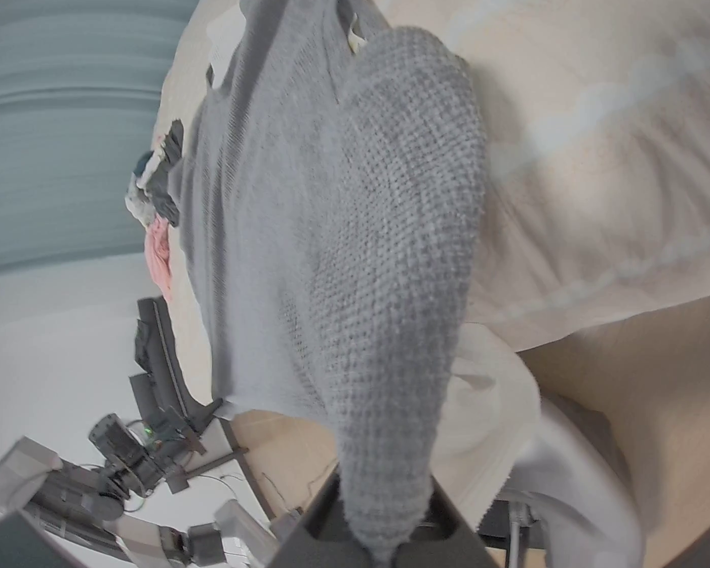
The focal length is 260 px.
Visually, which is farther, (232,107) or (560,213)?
(232,107)

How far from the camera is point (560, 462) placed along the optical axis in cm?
22.1

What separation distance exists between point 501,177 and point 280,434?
170.6 centimetres

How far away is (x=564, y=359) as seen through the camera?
1.292ft

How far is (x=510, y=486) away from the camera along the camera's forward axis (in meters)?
0.26

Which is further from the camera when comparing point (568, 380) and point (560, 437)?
point (568, 380)

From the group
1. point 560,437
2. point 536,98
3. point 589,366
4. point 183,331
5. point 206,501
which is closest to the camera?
point 536,98

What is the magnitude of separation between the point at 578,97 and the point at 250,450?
2.60 m

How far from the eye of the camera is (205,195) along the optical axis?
0.34 meters

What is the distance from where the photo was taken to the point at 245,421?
1.86m

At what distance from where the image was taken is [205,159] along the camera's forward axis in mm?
337

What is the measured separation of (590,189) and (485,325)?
90mm

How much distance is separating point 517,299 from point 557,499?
328 mm

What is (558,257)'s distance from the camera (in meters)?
0.10

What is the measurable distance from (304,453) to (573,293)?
149.2 centimetres

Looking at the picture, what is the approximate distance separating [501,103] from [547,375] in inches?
20.28

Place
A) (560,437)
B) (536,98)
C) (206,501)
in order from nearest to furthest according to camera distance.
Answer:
(536,98)
(560,437)
(206,501)

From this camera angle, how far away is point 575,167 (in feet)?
0.27

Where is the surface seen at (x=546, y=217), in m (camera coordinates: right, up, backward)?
(0.085, 0.031, -0.098)

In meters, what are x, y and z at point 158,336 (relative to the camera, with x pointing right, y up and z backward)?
(-1.671, -0.412, -1.906)

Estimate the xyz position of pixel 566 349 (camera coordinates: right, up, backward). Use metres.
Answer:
(0.400, -0.118, -0.394)

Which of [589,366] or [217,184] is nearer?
[217,184]

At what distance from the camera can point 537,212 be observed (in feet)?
0.33
